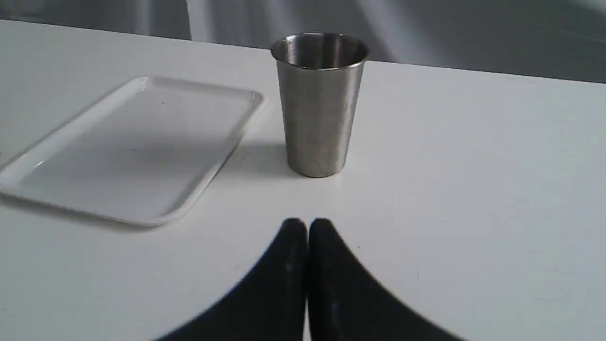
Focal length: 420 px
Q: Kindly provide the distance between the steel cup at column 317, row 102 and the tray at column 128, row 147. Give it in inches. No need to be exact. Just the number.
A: 9
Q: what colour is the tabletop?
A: white
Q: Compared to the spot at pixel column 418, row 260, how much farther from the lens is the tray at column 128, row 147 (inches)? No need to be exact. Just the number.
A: 5
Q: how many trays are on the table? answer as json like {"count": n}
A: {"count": 1}
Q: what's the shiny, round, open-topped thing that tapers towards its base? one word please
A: cup
